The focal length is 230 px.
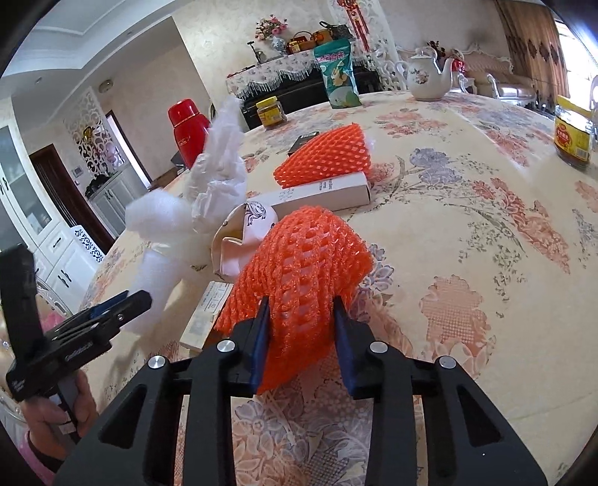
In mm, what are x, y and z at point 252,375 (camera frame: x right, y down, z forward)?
(-16, 41, 64)

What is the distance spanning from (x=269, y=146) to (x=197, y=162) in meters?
0.40

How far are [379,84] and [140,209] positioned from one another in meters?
2.75

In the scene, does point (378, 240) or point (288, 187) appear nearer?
point (378, 240)

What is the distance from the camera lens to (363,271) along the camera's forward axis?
0.13m

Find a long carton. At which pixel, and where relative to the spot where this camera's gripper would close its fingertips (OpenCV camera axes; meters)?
[321,193], offset (0.021, -0.093, 0.107)

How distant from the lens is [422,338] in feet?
0.40

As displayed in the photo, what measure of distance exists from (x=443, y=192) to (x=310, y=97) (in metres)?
2.31

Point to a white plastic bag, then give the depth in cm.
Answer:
(221, 165), 20.2 cm

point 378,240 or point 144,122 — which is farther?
point 144,122

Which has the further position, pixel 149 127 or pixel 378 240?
pixel 149 127

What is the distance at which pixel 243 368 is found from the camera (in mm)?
67

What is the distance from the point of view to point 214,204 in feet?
0.67

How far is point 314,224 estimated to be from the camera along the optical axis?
0.12 m

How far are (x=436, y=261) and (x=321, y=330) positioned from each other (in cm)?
11.6

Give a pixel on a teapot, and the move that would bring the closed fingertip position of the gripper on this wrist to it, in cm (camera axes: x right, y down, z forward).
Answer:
[428, 79], offset (35.5, -50.7, 31.2)

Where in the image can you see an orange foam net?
(303,262)

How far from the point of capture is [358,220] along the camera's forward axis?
0.733ft

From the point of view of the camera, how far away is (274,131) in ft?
2.21

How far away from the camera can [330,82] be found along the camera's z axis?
1.973ft

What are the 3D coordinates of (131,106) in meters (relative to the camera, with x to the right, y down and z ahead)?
(-2.959, -2.455, 2.628)
